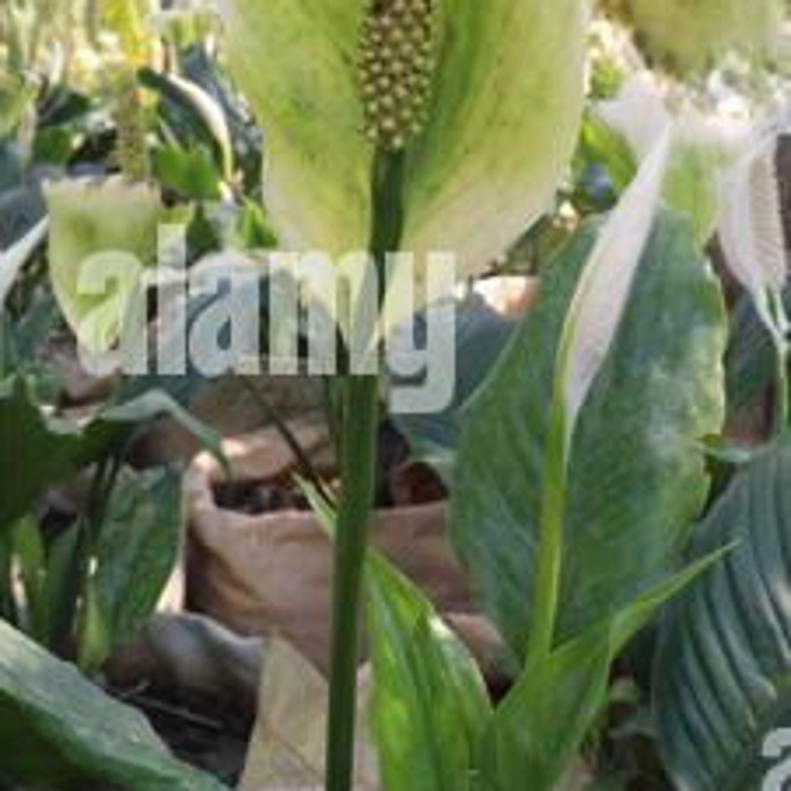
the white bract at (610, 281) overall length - 108 mm
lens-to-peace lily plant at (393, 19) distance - 905 mm
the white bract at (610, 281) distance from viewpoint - 916 mm
